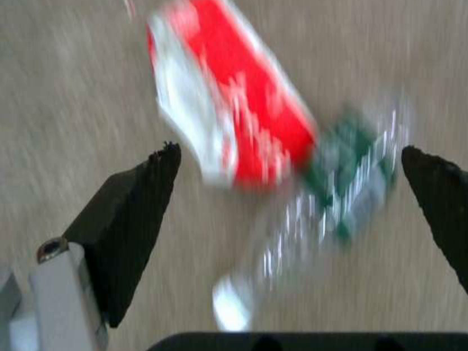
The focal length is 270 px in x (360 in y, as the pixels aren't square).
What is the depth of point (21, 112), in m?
0.261
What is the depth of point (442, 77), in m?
0.263
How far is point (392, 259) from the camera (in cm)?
23.9
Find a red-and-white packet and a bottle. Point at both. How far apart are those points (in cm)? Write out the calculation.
Red-and-white packet: at (228, 97), depth ≈ 22.7 cm
Bottle: at (346, 181), depth ≈ 19.3 cm
Difference in the image plane ≈ 10.1 cm
Depth difference = 22.7 − 19.3 = 3.4 cm
Straight-line distance = √(difference in the image plane² + depth difference²) = √(10.1² + 3.4²) = 10.7 cm
